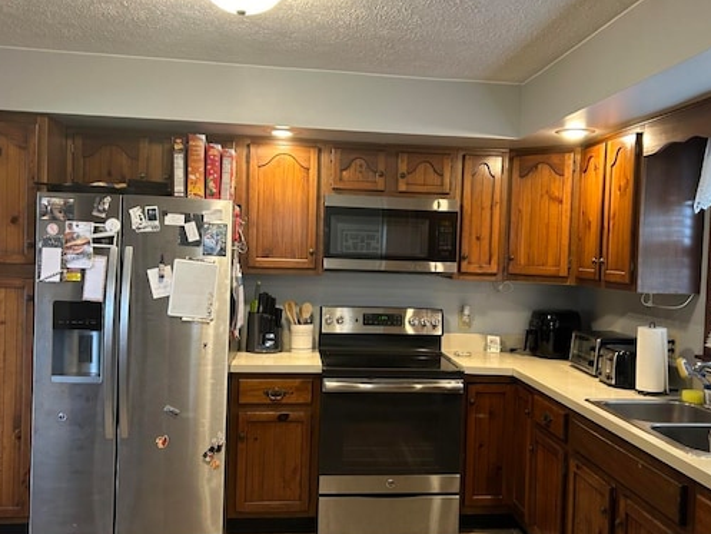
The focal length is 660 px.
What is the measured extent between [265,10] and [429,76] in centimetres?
126

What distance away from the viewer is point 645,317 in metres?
3.41

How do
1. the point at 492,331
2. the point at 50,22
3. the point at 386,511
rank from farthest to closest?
the point at 492,331
the point at 386,511
the point at 50,22

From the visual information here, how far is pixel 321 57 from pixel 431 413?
1.85m

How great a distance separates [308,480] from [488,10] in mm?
2407

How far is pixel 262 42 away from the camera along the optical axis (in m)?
2.97

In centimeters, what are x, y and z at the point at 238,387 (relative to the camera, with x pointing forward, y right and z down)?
(340, -59, 61)

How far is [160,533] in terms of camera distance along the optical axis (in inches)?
127

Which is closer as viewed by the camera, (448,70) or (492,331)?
(448,70)

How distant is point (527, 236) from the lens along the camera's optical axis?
12.2 feet

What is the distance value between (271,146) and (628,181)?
186cm

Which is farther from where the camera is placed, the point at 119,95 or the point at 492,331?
the point at 492,331

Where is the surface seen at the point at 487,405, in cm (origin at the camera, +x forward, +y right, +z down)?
(352, 71, 74)

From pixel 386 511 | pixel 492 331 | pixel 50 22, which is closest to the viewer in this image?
pixel 50 22

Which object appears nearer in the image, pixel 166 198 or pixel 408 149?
pixel 166 198

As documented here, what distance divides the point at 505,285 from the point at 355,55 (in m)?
1.77

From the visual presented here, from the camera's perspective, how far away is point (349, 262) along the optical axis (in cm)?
368

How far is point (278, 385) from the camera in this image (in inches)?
134

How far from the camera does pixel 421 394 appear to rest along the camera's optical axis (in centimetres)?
339

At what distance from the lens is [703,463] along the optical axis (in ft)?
6.27

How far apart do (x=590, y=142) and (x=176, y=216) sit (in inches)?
84.8

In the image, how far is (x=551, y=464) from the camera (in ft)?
9.95

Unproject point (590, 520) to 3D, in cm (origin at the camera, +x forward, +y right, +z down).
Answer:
(261, 94, 101)
